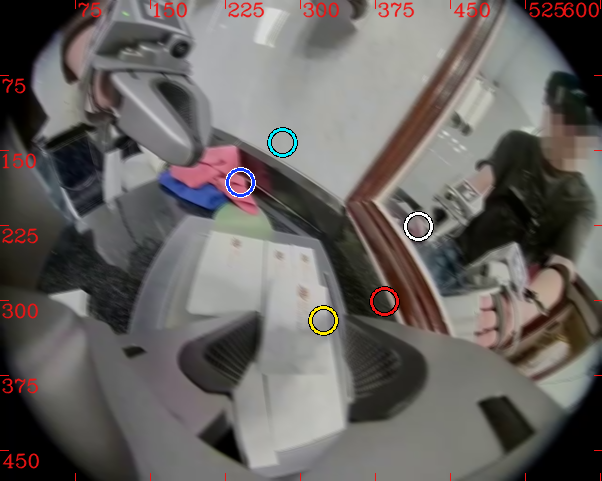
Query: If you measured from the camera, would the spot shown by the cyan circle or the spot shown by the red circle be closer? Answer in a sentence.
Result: Depth-wise, of the spot shown by the cyan circle and the spot shown by the red circle, the nearer is the spot shown by the red circle.
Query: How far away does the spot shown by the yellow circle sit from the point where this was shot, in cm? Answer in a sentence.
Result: The distance from the camera to the spot shown by the yellow circle comes out to 10.6 centimetres.
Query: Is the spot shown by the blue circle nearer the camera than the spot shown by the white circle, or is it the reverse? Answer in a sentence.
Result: Of the spot shown by the white circle and the spot shown by the blue circle, the one nearer the lens is the spot shown by the white circle.
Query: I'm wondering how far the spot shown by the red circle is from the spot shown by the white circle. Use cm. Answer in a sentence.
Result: distance from the spot shown by the white circle to the spot shown by the red circle is roughly 8.1 centimetres
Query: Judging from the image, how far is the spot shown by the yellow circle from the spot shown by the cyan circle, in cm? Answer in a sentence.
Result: The straight-line distance between the spot shown by the yellow circle and the spot shown by the cyan circle is 24.0 centimetres.
